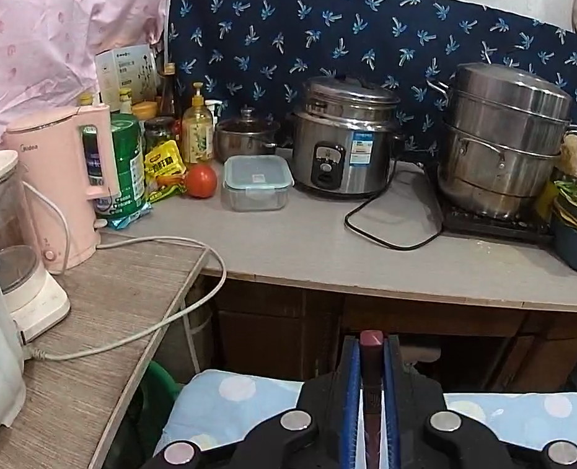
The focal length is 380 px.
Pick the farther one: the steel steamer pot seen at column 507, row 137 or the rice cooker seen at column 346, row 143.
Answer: the rice cooker
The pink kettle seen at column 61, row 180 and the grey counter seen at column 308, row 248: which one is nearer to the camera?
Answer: the pink kettle
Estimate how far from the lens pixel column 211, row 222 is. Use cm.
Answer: 76.7cm
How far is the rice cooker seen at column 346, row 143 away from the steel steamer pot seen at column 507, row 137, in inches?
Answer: 13.4in
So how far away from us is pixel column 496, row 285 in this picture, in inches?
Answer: 24.0in
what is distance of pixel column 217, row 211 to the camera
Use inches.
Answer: 32.0in
